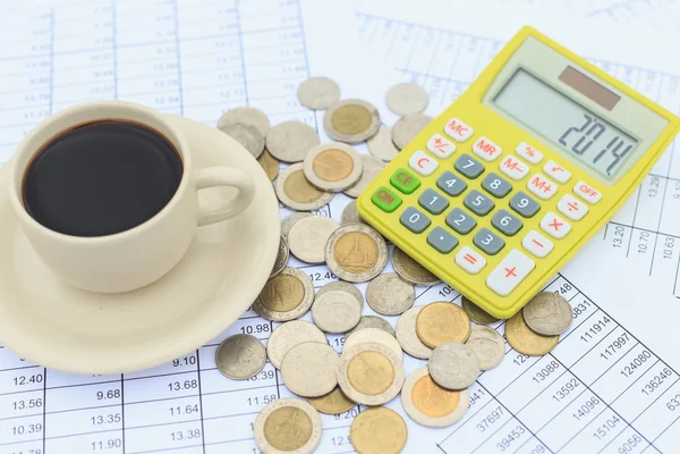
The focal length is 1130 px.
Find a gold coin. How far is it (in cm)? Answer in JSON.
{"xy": [442, 324], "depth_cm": 45.7}
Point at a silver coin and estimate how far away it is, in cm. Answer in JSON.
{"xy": [290, 339], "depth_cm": 45.4}
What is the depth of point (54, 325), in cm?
42.4
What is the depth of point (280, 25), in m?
0.563
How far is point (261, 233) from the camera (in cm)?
44.4
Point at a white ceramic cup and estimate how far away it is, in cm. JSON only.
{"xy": [141, 240], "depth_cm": 39.9}
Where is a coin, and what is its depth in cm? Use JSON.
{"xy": [432, 401], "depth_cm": 44.0}
